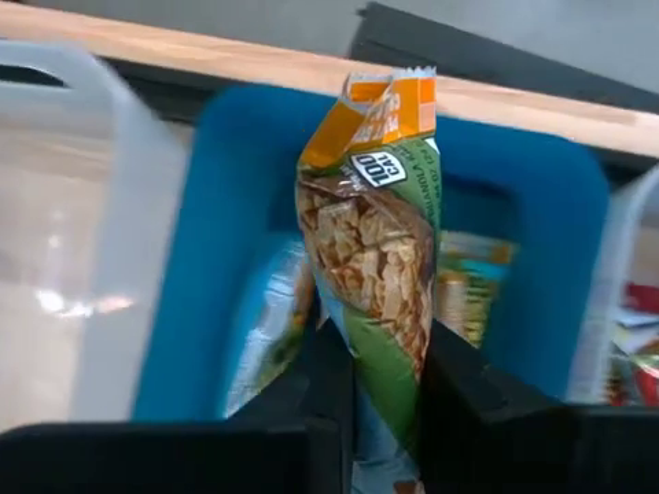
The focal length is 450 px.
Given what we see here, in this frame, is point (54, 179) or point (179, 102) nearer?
point (179, 102)

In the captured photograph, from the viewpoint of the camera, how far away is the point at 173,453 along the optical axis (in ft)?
0.116

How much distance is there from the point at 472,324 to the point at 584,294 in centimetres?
4.7

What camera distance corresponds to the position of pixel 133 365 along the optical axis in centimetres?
21.0

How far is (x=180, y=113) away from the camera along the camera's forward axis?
198 mm

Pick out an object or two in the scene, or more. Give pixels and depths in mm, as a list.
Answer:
- blue plastic bin (213,261): 169 mm
- slim green-and-orange foil-wrapped granola bar (371,247): 76 mm

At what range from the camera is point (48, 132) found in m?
0.221

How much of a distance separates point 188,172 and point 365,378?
3.60 inches

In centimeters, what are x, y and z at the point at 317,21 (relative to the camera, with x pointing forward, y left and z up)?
(107.4, 2.8, 54.7)

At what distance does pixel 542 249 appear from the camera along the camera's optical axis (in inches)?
5.75

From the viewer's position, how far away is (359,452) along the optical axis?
0.083 metres

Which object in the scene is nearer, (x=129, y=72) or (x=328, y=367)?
(x=328, y=367)

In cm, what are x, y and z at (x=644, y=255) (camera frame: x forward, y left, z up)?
(17.7, -12.7, -0.4)

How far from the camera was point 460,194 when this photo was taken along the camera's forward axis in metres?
0.185

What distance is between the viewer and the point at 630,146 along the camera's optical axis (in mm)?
182

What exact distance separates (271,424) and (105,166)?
0.216 meters

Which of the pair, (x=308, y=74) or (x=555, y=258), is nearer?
(x=555, y=258)

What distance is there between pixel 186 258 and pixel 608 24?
3.984 ft
